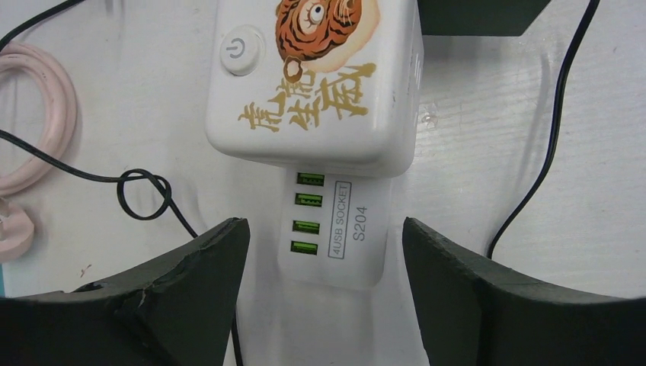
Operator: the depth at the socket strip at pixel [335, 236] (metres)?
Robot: 0.156
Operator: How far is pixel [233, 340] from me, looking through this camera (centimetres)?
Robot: 18.4
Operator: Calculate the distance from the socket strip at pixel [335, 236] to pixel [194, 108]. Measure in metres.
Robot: 0.122
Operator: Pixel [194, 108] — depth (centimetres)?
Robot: 20.4
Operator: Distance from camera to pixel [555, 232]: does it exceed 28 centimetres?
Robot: No.
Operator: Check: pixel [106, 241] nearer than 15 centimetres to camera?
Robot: No.
